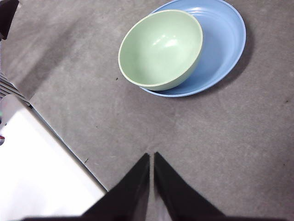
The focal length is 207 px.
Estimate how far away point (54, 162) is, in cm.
37.0
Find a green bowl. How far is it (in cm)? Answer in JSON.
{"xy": [161, 48], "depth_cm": 37.4}
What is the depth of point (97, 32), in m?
0.472
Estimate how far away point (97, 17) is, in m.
0.494
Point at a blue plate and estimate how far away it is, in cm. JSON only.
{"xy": [220, 45], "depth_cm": 33.3}
